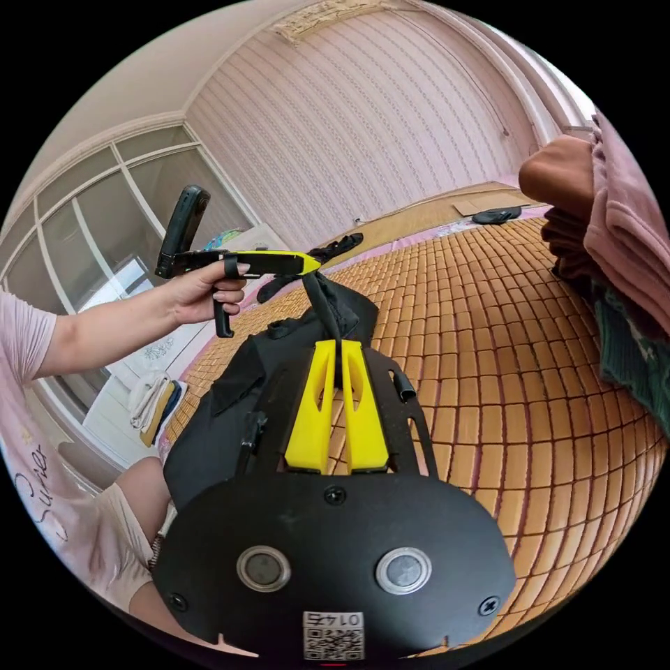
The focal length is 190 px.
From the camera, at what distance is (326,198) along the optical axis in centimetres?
146.1

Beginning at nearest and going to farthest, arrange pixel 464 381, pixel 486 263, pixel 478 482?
pixel 478 482, pixel 464 381, pixel 486 263

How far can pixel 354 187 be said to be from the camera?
4.312 feet

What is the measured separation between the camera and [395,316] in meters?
0.346

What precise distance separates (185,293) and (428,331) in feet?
1.124

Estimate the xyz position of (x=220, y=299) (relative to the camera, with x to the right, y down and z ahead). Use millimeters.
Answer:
(-152, -55, 227)

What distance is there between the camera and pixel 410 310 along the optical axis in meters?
0.337

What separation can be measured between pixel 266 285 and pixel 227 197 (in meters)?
1.470

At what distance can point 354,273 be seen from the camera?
64.0 centimetres

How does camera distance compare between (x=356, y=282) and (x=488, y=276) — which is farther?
(x=356, y=282)

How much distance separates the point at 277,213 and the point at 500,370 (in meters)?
2.167

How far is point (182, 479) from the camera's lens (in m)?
0.290

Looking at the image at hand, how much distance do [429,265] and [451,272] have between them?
7.9 centimetres

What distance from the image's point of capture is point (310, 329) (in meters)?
0.486

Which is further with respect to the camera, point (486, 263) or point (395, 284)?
point (395, 284)

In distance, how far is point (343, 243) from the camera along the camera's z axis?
1025mm

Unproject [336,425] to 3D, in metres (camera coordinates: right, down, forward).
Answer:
(0.000, 0.110, 0.241)

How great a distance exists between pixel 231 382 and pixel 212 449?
20.3 cm

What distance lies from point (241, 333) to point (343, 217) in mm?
1373

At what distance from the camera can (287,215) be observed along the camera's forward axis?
1.686 metres

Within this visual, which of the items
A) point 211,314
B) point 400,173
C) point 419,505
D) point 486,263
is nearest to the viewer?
point 419,505

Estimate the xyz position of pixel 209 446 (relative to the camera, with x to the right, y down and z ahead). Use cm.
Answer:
(-27.3, 22.7, 33.3)

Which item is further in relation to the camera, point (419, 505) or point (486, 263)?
point (486, 263)
